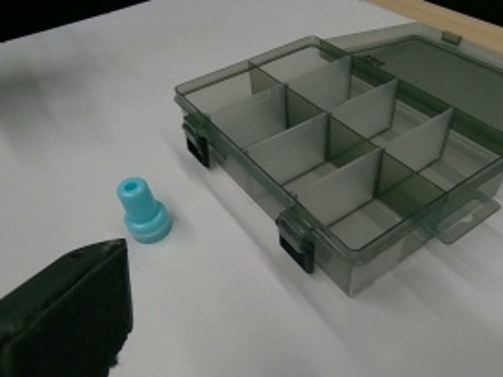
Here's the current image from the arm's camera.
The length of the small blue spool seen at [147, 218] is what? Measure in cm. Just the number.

4.0

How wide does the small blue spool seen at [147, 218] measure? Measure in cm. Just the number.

2.2

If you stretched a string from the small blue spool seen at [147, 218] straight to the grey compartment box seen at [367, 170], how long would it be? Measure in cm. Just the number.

13.4

